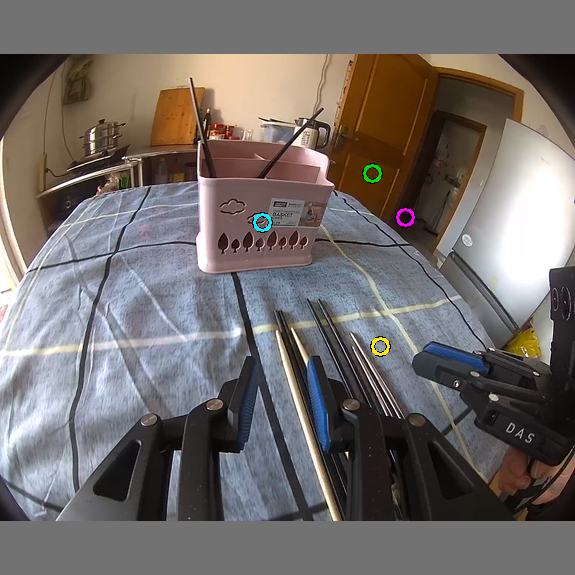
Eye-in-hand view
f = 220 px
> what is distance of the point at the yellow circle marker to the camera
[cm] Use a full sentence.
From the viewpoint of this photo, the point at the yellow circle marker is 20.9 cm away.
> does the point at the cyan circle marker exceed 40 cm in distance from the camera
No.
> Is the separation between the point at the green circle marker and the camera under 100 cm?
No.
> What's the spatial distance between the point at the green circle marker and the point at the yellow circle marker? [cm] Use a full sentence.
Measured in 3D, the distance from the point at the green circle marker to the point at the yellow circle marker is 161.7 cm.
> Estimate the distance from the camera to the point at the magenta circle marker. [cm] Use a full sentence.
The point at the magenta circle marker appears at a camera distance of 279.0 cm.
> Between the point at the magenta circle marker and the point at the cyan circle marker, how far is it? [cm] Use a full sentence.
The vector from the point at the cyan circle marker to the point at the magenta circle marker has a length of 340.5 cm.
